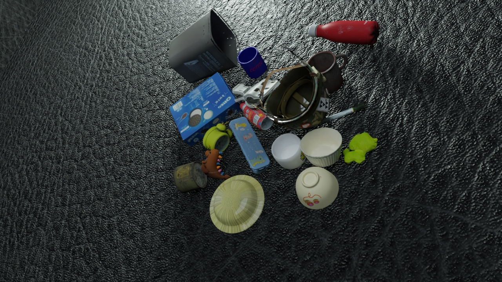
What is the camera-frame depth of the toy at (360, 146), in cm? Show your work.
Edge pixels: (370, 135), (346, 162)
Physical span parallel to the image plane: about 10.0 cm
Apparent span = sqrt((370 - 346)^2 + (162 - 135)^2) = 36 px
Focal length: about 360 px
Distance = focal length * physical span / apparent span = 360 * 10.0 / 36 = 100.0 cm
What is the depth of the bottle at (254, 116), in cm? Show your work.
Edge pixels: (240, 104), (270, 127)
Physical span parallel to the image plane: about 12.8 cm
Apparent span = sqrt((270 - 240)^2 + (127 - 104)^2) = 38 px
Distance = focal length * physical span / apparent span = 360 * 12.8 / 38 = 121.3 cm
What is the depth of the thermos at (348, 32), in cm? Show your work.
Edge pixels: (308, 31), (379, 33)
Physical span parallel to the image plane: about 23.7 cm
Apparent span = sqrt((379 - 308)^2 + (33 - 31)^2) = 71 px
Distance = focal length * physical span / apparent span = 360 * 23.7 / 71 = 120.2 cm
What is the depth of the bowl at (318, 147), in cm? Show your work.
Edge pixels: (300, 146), (341, 146)
Physical span parallel to the image plane: about 11.5 cm
Apparent span = 341 - 300 = 41 px
Distance = focal length * physical span / apparent span = 360 * 11.5 / 41 = 101.0 cm
